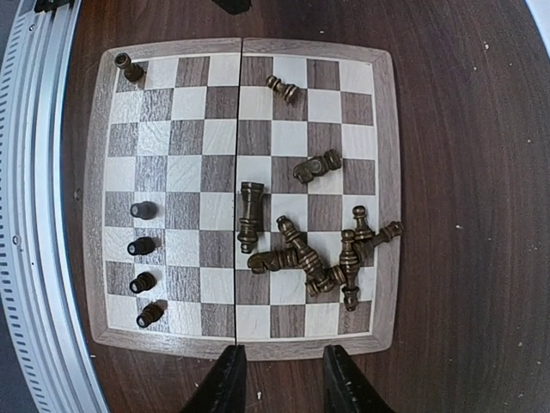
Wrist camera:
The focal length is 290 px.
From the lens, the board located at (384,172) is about 24.2 centimetres away.
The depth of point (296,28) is 26.5 centimetres.
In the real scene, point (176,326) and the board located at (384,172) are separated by 22.4 centimetres, point to point.
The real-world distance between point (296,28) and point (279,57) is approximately 6.1 centimetres.
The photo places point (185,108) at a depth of 23.1 centimetres.
